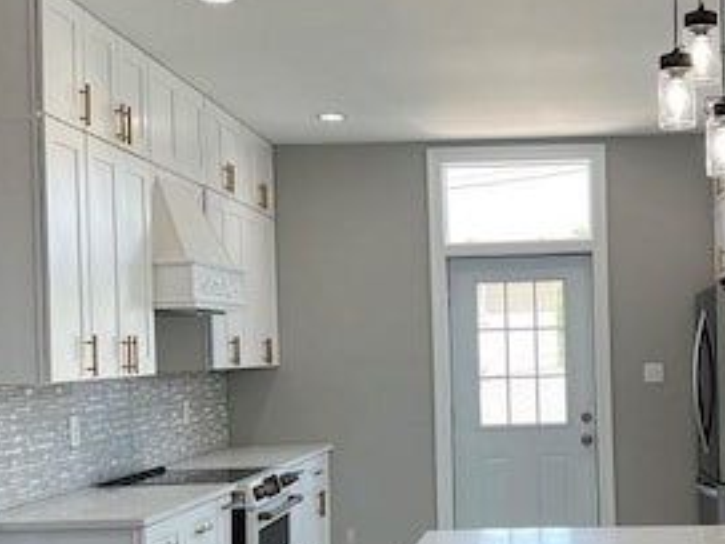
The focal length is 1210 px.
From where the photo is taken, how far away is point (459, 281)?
281 inches

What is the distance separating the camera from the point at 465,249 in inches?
279

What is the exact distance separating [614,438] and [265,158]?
2.57m

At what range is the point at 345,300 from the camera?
23.6ft

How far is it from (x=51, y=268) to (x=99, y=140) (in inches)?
27.6

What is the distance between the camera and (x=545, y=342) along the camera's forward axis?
7.03 metres

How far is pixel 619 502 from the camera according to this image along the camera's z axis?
678 centimetres

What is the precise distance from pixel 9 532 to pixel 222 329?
2.03 meters

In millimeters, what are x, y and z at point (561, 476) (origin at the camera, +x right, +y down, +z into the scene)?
(1150, 1185, 6908)

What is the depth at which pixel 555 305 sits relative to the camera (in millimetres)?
7041

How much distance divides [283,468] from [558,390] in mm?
1926

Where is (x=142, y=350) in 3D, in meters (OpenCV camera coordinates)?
(-0.85, 0.32, 4.93)

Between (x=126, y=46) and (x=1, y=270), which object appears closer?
(x=1, y=270)

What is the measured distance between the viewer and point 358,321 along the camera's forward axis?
7.18 metres

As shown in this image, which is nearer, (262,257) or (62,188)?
(62,188)

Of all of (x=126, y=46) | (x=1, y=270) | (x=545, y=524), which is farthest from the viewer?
(x=545, y=524)

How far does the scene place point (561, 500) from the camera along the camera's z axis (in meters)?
6.89

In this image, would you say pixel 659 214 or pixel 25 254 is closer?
pixel 25 254

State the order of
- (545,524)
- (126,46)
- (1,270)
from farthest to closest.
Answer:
(545,524) → (126,46) → (1,270)

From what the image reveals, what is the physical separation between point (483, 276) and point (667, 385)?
125 centimetres

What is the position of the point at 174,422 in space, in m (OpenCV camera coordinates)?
(-0.93, 0.76, 6.23)

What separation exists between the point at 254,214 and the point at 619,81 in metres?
2.22

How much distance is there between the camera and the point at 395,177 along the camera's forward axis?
23.6ft
